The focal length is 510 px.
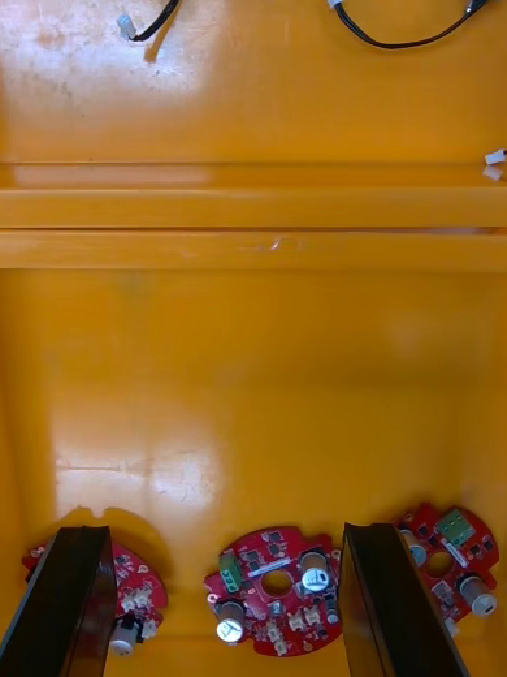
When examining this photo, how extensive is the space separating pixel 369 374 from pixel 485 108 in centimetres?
14.3

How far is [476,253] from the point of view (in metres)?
0.195

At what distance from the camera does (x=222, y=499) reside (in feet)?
1.023

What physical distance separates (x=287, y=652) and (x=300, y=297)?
23.4 centimetres

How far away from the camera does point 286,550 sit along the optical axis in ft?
1.056

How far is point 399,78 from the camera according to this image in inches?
9.00

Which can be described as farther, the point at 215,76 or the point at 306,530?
the point at 306,530

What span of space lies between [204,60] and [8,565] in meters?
0.301

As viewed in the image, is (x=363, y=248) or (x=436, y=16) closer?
(x=363, y=248)

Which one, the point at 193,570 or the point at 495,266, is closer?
the point at 495,266

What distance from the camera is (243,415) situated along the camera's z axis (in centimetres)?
29.0

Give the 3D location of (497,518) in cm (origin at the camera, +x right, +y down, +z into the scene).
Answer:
(14.8, 10.9, 32.4)

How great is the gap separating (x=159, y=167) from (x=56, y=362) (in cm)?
11.9

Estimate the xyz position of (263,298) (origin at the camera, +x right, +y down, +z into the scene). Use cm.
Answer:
(0.5, -2.1, 26.4)

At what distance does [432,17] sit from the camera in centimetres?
21.9

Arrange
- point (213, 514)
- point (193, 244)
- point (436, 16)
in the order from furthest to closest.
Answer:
point (213, 514) → point (436, 16) → point (193, 244)

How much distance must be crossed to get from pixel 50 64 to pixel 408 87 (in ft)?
0.543

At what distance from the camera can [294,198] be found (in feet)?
0.607

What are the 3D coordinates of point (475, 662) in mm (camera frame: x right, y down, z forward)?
(144, 210, 353)

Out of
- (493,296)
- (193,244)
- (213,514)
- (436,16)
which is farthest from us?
(213,514)

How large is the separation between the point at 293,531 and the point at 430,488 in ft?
0.283

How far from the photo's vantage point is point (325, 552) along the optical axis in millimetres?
322

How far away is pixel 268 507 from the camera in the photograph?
315mm
